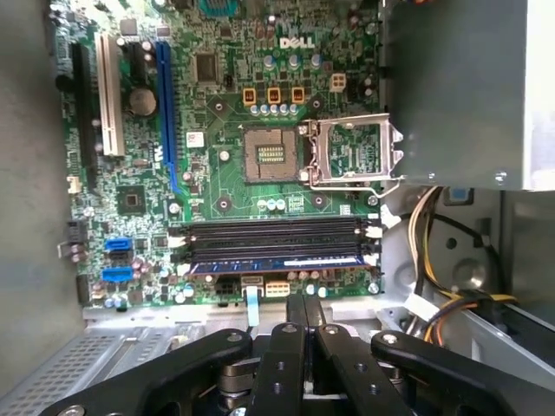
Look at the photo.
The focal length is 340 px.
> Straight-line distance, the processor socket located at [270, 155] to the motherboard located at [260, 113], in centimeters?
3.3
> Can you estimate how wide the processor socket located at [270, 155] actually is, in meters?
0.041
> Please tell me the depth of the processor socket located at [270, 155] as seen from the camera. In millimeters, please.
268
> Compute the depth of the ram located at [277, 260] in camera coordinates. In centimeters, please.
26.5
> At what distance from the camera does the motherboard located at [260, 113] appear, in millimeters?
264
